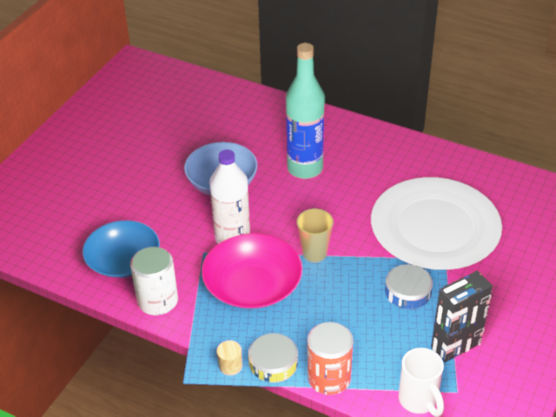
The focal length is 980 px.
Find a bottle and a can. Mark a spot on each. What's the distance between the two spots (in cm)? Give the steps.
Bottle: pixel (229, 198), depth ≈ 180.1 cm
Can: pixel (408, 287), depth ≈ 177.2 cm
Gap across the image ≈ 36.3 cm
Depth gap = 180.1 − 177.2 = 2.9 cm
Straight-line distance = √(gap across the image² + depth gap²) = √(36.3² + 2.9²) = 36.4 cm
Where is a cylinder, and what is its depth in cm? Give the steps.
Position in the image: (229, 357)
Opposite edges: (228, 340), (231, 374)
Size in pixels = √((231 − 228)² + (374 − 340)²) = 34 px
True size ≈ 5.8 cm
Depth = focal length × true size ÷ size in pixels = 980 × 5.8 ÷ 34 = 167.2 cm
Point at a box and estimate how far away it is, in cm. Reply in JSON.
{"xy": [460, 315], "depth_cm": 161.7}
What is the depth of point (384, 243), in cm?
187.9
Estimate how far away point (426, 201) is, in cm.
197.4
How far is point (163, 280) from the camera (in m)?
1.720
